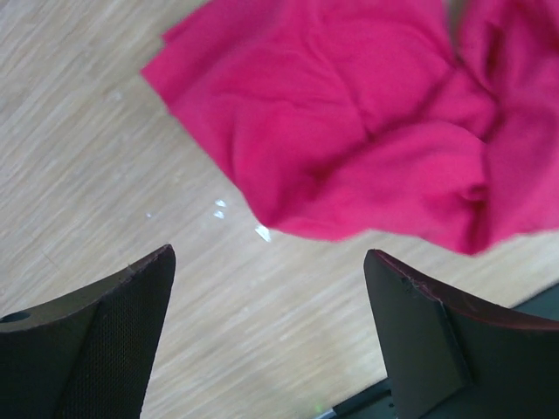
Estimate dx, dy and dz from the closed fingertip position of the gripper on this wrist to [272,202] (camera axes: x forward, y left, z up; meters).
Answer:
(0.106, 0.003, 0.025)

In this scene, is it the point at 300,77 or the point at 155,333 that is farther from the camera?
the point at 300,77

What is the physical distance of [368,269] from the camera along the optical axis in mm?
147

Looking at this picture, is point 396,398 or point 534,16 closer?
point 396,398

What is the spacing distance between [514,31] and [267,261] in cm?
24.2

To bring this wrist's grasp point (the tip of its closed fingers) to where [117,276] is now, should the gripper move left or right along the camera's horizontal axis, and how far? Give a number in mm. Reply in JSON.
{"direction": "left", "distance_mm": 48}

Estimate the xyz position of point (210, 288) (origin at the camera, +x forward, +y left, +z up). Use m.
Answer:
(0.321, 0.065, -0.072)

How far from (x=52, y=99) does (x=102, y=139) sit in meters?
0.043

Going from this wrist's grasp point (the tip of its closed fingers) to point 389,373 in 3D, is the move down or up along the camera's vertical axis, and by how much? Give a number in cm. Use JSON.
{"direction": "down", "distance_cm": 3.9}

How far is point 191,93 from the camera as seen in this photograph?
225mm

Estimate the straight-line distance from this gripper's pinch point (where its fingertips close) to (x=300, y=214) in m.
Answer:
0.091

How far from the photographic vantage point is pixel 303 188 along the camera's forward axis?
250mm

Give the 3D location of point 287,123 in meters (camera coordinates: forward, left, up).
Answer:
(0.248, -0.005, 0.063)

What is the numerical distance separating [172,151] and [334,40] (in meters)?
0.144

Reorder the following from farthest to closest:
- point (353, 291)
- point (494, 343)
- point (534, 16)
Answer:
point (353, 291) > point (534, 16) > point (494, 343)

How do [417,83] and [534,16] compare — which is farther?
[417,83]

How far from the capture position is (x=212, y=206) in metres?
0.288

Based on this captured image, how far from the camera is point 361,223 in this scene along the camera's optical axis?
244 millimetres

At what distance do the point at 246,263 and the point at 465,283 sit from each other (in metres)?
0.210

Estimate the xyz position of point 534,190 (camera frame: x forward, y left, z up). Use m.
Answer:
(0.226, -0.170, 0.014)

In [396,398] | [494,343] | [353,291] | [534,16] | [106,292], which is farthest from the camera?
[353,291]

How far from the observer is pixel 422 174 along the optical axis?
23.9cm

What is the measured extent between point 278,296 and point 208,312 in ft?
0.230

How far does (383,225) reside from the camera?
0.247 m

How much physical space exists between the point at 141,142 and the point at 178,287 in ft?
0.448

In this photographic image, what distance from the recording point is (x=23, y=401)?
62 millimetres

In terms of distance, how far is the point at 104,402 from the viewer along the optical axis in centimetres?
8.6
